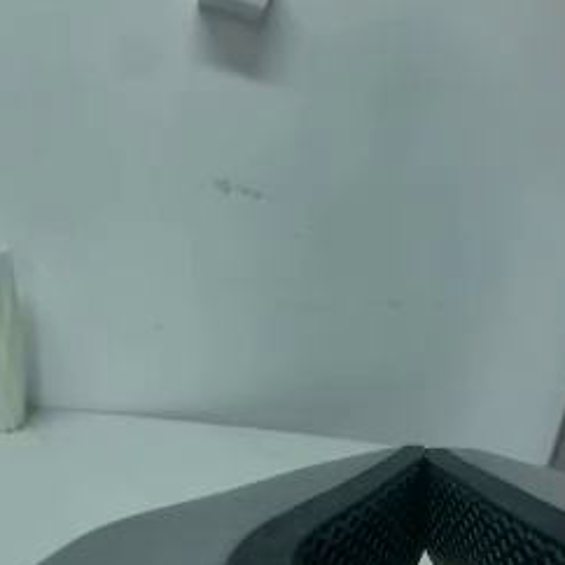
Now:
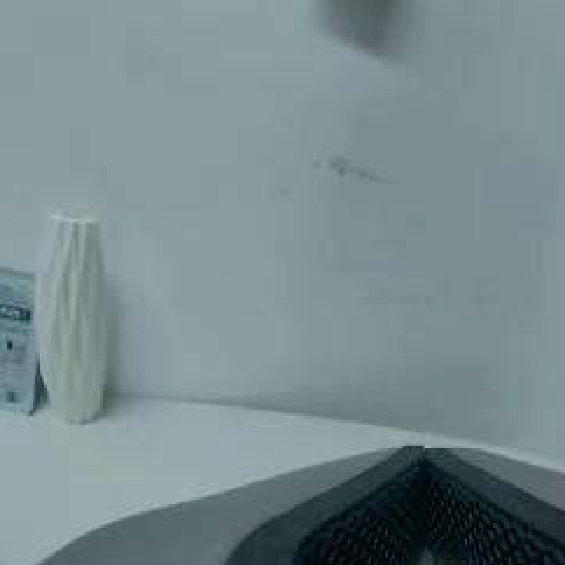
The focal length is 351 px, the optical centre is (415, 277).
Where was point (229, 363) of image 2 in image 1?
[139, 376]
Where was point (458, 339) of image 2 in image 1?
[366, 345]
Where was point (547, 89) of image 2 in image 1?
[440, 97]
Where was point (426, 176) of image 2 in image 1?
[314, 189]
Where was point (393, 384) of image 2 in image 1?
[303, 391]
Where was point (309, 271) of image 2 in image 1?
[205, 286]
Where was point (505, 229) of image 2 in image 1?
[404, 235]
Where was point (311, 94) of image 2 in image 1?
[196, 122]
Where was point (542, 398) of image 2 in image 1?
[470, 398]
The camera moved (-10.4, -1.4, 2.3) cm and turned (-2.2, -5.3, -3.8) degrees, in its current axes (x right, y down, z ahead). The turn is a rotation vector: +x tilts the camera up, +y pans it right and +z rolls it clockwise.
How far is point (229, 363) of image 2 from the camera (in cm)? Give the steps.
In image 1: (139, 376)
Lens distortion: too large to triangulate
Depth by eye ≈ 40.2 cm
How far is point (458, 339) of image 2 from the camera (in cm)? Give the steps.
In image 1: (366, 345)
Lens distortion: small
Corrected for the turn = (366, 345) rotated by (2.2, 5.3, 3.8) degrees = (395, 328)
Shift in x = 395 − 458 = -63 px
Pixels from centre = 395 − 415 = -20 px
Depth = (focal length × move right − pixels from centre × move ahead) / shift = (351 × (-10.4) − (-20) × 2.3) / (-63) = (-3650.4 − (-46)) / (-63) = -3604.4 / (-63) = 57.2 cm
